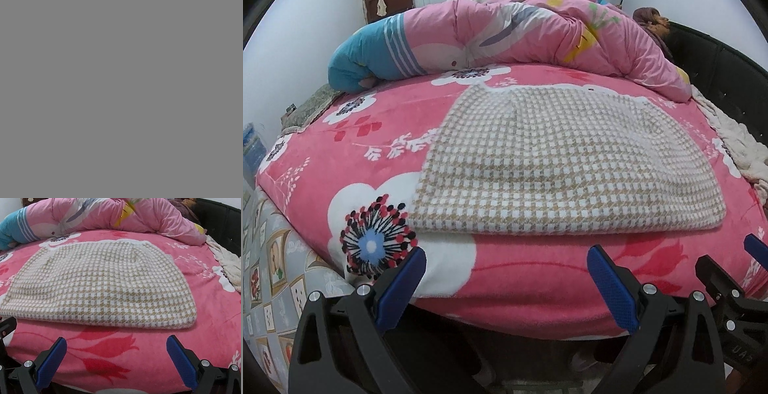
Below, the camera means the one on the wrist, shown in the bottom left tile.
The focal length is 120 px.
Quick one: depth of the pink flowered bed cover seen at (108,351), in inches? 7.5
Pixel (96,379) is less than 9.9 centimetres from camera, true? no
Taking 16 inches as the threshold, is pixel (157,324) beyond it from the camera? no
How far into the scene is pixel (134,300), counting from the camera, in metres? 0.231
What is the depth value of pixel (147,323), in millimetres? 208
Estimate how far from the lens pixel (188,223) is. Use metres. 0.561
